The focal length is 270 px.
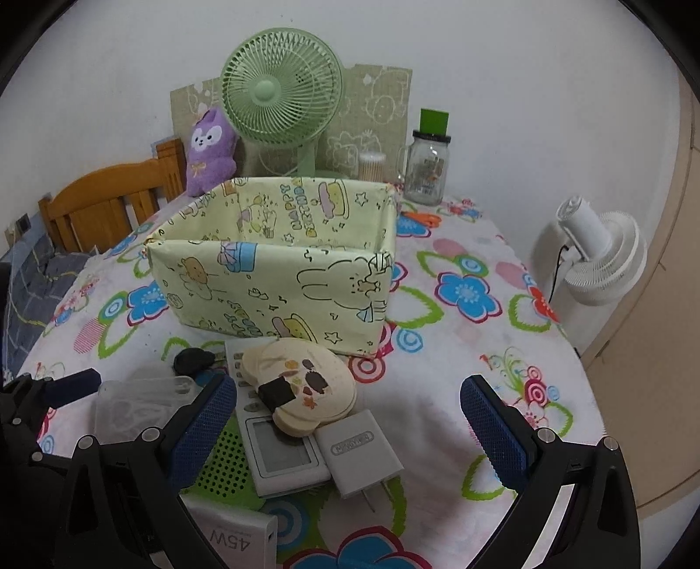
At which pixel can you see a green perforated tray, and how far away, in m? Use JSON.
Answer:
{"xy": [223, 464], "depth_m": 0.139}

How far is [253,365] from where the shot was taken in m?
0.17

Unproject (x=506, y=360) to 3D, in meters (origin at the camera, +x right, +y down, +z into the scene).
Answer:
(0.149, 0.056, 0.218)

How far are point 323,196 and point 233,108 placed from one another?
26.4 centimetres

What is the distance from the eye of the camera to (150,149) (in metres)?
0.53

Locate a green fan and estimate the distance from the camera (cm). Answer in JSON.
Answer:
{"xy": [282, 88], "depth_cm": 29.4}

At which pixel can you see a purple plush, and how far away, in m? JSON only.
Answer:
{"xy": [210, 153], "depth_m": 0.469}

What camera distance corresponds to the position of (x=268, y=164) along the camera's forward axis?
57.8cm

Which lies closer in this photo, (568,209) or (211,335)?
(211,335)

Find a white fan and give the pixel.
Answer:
(600, 258)

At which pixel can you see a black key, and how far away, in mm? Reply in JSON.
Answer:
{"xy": [192, 360], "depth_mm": 204}

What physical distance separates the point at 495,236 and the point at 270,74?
0.45 meters

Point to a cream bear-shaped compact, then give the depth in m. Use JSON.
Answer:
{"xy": [302, 385], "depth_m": 0.170}

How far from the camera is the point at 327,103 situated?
0.33 m

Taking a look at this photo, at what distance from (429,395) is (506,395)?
7.2 centimetres

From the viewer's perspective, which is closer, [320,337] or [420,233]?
[320,337]

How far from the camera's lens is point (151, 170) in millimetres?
534

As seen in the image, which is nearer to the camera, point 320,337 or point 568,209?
point 320,337

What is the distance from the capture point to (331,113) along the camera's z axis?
33.9 cm

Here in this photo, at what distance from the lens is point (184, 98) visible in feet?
1.46

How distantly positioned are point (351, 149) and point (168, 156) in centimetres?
47.6

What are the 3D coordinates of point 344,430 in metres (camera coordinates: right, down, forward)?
(-0.002, 0.079, 0.151)

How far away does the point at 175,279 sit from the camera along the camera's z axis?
0.619 ft
